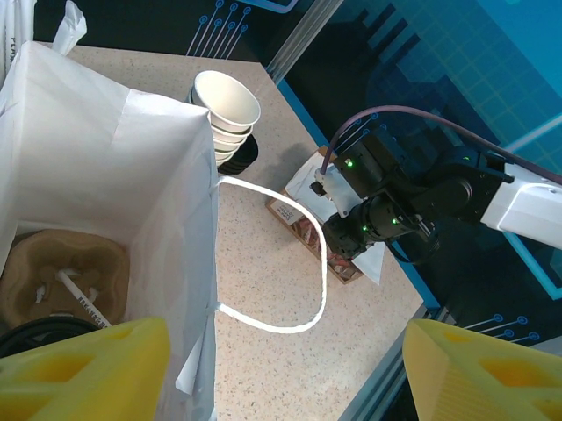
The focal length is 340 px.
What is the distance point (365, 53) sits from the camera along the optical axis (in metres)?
0.77

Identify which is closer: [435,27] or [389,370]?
[389,370]

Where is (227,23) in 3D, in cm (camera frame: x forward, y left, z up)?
(70.0, 10.9, 38.6)

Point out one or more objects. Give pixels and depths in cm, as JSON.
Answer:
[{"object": "round black lid", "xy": [39, 329], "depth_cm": 23.3}, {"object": "brown cardboard tray", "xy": [53, 250], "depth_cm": 34.8}, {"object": "white bag wall", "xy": [132, 193], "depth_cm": 30.5}]

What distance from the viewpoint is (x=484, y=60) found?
0.64m

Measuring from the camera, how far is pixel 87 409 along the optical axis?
0.06m

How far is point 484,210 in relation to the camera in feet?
1.13

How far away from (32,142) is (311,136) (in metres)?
0.66

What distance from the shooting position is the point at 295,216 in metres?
0.59

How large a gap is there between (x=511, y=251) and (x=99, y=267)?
2.392 feet

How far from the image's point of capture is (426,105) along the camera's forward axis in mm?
718

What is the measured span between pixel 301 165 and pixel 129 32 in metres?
0.41

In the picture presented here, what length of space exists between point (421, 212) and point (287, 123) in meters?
0.49

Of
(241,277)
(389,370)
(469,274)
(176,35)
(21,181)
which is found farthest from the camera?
(469,274)

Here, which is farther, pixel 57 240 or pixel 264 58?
pixel 264 58

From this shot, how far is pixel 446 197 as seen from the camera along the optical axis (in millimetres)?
354

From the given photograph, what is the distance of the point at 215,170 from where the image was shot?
0.22 metres

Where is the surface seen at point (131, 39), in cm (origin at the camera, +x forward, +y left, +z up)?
(60.3, 26.7, 30.3)
